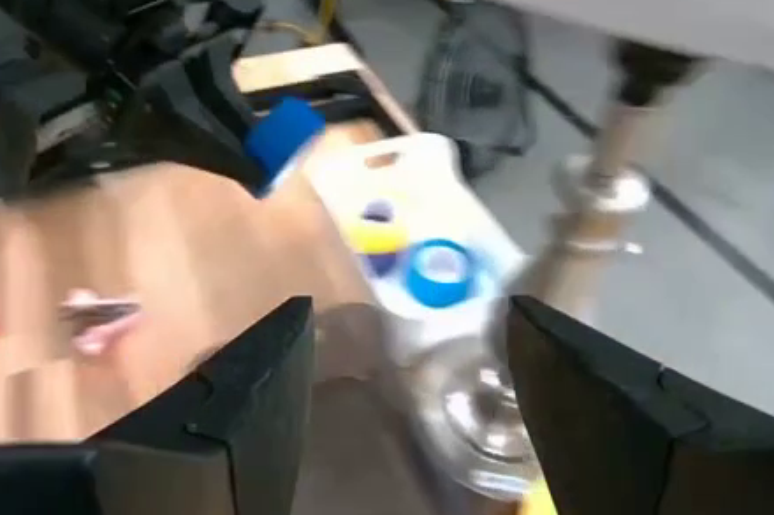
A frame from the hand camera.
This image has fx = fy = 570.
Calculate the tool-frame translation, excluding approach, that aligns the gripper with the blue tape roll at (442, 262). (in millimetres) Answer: 53 millimetres to the right; 147 millimetres down.
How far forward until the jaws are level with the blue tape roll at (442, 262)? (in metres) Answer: Approx. 0.341 metres.
